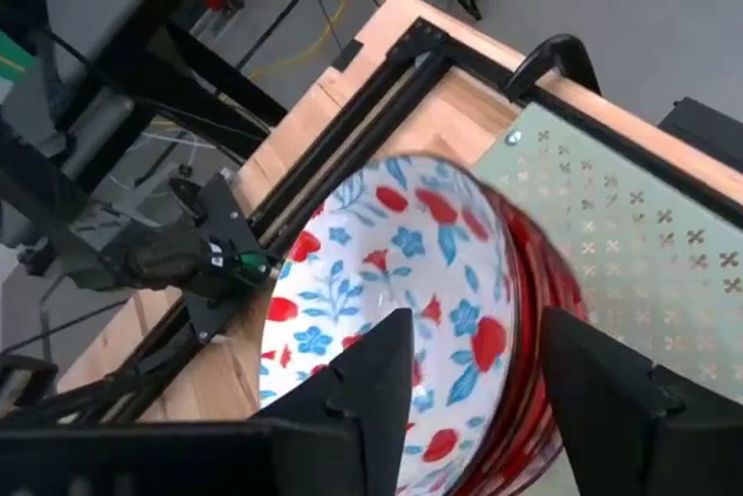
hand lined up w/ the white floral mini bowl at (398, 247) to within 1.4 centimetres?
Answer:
No.
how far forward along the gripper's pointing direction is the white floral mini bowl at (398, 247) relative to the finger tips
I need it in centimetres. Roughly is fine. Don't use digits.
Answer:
Eight centimetres.
